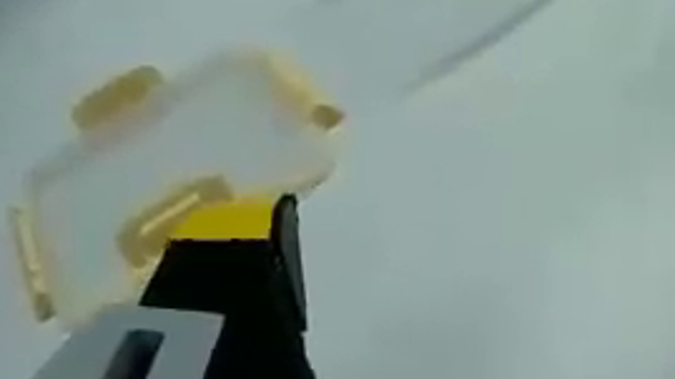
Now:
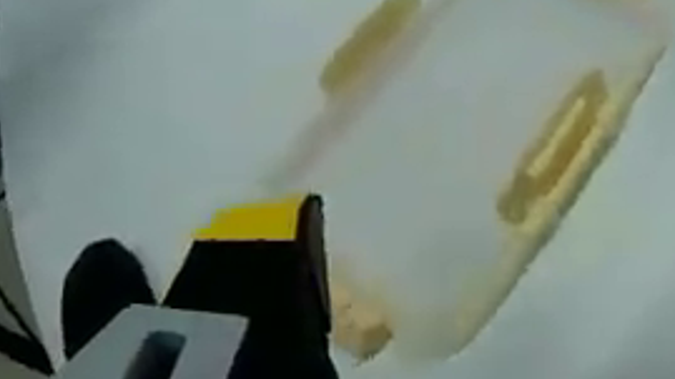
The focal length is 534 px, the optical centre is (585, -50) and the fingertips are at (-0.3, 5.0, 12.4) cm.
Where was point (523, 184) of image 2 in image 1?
[131, 235]
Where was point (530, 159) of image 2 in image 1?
[139, 219]
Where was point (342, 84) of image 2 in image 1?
[92, 124]
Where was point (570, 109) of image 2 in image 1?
[183, 199]
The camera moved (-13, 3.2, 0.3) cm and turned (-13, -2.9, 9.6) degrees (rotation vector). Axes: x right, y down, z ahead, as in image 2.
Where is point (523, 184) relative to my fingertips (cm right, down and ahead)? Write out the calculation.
Same point in image 1: (131, 235)
Lens distortion: too large to triangulate
Depth by eye ≈ 15.5 cm
Right of the camera ≈ -2.0 cm
Down from the camera ≈ 7.3 cm
From the fingertips = (right, down, depth) - fingertips = (-2.0, 7.3, 15.5) - (-0.3, 5.0, 12.4) = (-1.7, 2.3, 3.1) cm
If I closed now, would that point be between the fingertips? no
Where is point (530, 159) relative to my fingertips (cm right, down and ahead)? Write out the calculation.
Same point in image 1: (139, 219)
Lens distortion: too large to triangulate
Depth by eye ≈ 15.8 cm
Right of the camera ≈ -1.7 cm
Down from the camera ≈ 6.6 cm
From the fingertips = (right, down, depth) - fingertips = (-1.7, 6.6, 15.8) - (-0.3, 5.0, 12.4) = (-1.4, 1.6, 3.4) cm
If I closed now, would that point be between the fingertips? no
